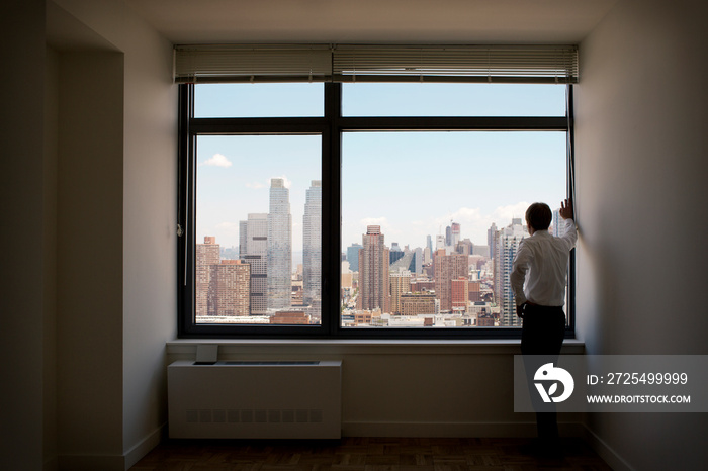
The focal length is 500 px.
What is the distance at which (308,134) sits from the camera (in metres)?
3.67

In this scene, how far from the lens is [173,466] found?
2932 mm

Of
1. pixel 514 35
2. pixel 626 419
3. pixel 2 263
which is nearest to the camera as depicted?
pixel 2 263

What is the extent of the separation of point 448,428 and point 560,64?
8.72 ft

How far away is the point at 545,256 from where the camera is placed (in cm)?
306

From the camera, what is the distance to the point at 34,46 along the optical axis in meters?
2.13

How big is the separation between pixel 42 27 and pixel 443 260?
2.72 metres

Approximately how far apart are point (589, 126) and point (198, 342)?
9.97 ft

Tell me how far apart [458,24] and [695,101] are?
152 cm

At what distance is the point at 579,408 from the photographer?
11.0ft

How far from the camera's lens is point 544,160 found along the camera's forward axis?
11.9 ft

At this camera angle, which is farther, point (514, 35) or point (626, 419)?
point (514, 35)

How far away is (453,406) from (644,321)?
1349 mm

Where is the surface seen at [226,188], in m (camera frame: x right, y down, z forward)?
(-0.95, -0.35, 3.68)

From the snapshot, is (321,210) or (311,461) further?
(321,210)

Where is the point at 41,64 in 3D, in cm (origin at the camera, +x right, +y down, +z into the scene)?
(-133, -73, 211)

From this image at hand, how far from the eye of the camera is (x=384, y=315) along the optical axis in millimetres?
3629

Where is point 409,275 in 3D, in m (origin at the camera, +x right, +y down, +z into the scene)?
(0.40, 0.29, 3.63)

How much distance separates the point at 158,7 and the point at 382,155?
1.73 m

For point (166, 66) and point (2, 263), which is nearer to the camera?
point (2, 263)

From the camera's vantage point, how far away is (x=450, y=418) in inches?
133

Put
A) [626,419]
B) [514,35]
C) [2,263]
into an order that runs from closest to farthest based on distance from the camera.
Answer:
1. [2,263]
2. [626,419]
3. [514,35]

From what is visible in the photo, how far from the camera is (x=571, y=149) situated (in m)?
3.59
